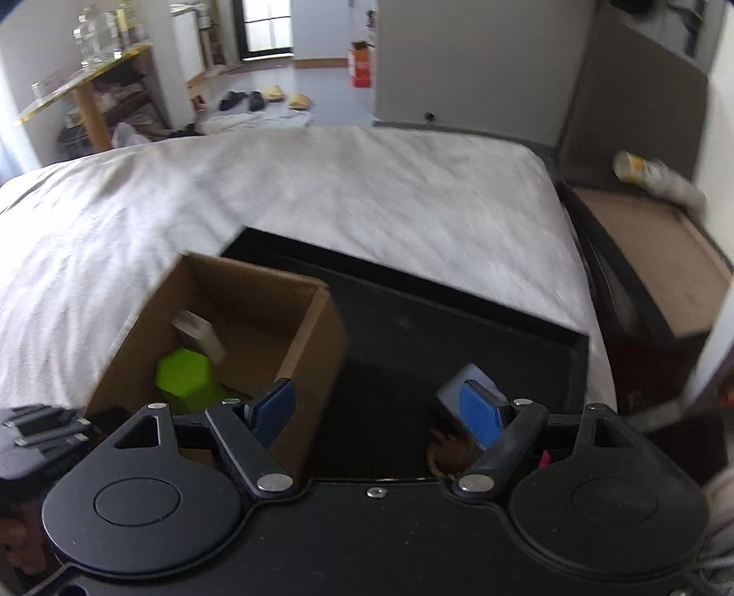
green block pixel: (183, 371)
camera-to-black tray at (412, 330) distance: 34.3 cm
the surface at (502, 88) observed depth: 120.4 cm
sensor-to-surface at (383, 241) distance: 42.9 cm
